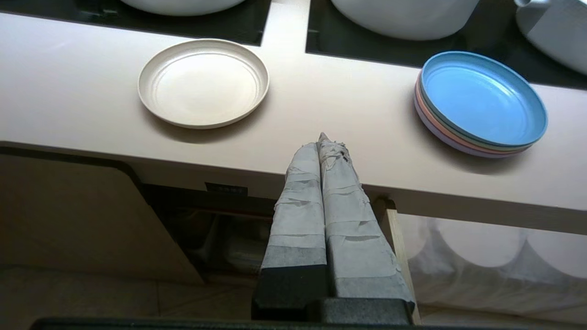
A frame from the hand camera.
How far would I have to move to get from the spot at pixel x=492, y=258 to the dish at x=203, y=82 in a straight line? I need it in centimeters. 86
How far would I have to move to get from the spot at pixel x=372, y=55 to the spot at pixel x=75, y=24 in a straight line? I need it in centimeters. 54
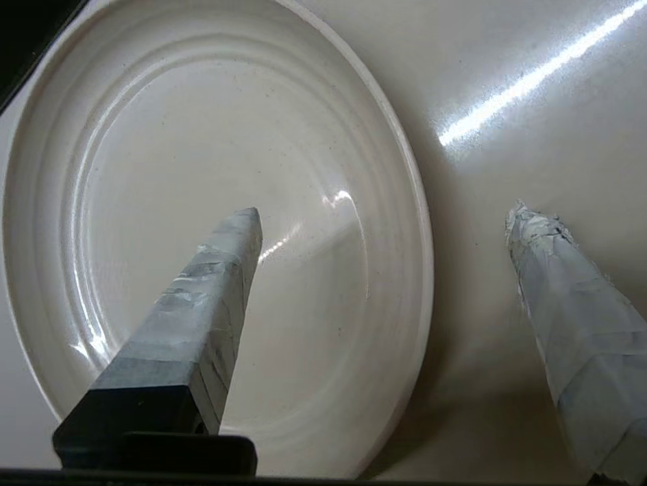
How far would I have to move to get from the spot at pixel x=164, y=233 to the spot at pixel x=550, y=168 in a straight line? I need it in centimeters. 16
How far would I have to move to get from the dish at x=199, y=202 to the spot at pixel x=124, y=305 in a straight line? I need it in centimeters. 6
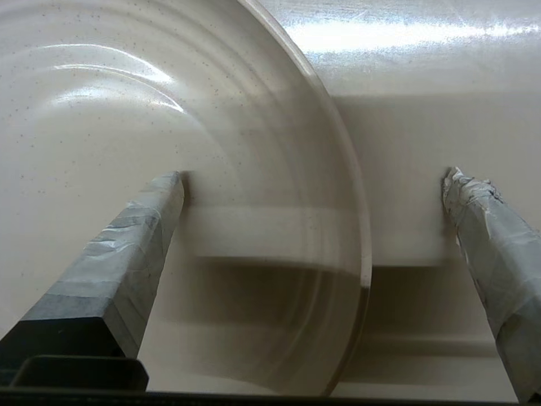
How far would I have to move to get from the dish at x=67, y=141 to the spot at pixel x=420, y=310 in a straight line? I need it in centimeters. 16
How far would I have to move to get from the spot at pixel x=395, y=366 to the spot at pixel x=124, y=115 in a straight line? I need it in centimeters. 16
